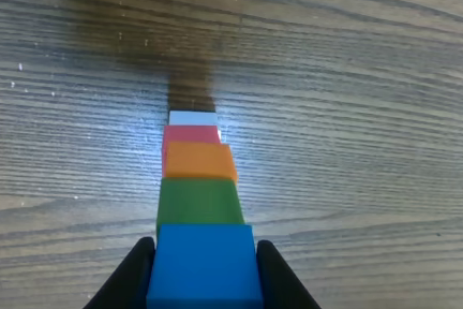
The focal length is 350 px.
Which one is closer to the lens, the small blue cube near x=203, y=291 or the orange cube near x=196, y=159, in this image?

The small blue cube

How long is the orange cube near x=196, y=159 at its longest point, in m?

Approximately 0.024 meters

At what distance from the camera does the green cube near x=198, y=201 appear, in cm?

Approximately 10.9 centimeters

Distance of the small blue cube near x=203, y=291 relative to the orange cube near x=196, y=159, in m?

Approximately 0.058 meters

